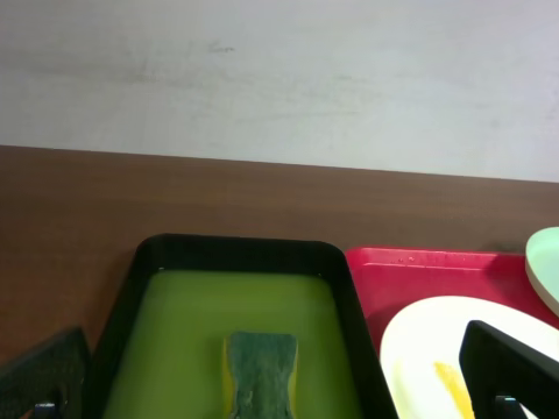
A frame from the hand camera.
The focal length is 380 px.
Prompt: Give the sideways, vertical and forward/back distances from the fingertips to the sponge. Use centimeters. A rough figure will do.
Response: 1 cm to the left; 13 cm down; 12 cm forward

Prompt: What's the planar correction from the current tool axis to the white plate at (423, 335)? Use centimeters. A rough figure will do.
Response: 12 cm to the right; 16 cm down

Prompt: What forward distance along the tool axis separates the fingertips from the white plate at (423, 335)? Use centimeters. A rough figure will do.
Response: 17 cm

